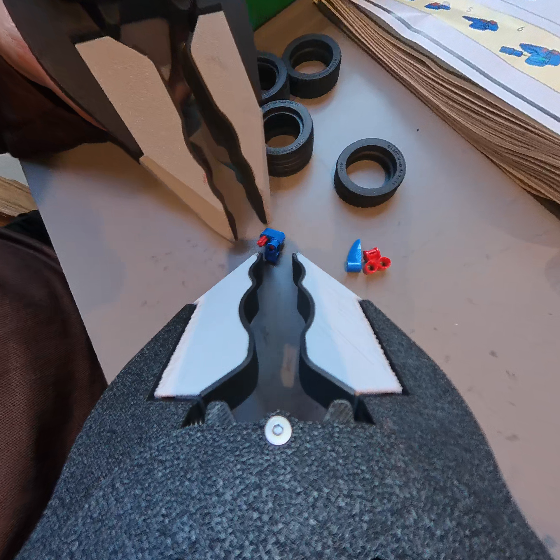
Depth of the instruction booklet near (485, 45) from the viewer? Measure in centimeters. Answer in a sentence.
Measured from the camera, the instruction booklet near (485, 45) is 13.9 cm away.
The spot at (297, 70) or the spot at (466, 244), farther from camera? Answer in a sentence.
Between the spot at (297, 70) and the spot at (466, 244), the more distant from the lens is the spot at (297, 70).
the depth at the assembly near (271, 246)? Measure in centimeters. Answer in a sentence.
The z-distance from the camera to the assembly near (271, 246) is 14.9 cm.
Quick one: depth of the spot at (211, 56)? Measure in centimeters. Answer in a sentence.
The z-distance from the camera to the spot at (211, 56) is 11.3 cm.
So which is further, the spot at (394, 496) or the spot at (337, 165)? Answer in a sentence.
As for the spot at (394, 496) and the spot at (337, 165), the farther away is the spot at (337, 165).
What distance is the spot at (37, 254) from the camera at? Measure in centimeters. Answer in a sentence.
From the viewpoint of this photo, the spot at (37, 254) is 19.6 cm away.
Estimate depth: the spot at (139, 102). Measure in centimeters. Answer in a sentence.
The estimated depth of the spot at (139, 102) from the camera is 10.4 cm.
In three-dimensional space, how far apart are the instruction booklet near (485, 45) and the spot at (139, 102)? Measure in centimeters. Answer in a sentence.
The vector from the instruction booklet near (485, 45) to the spot at (139, 102) has a length of 19.7 cm.
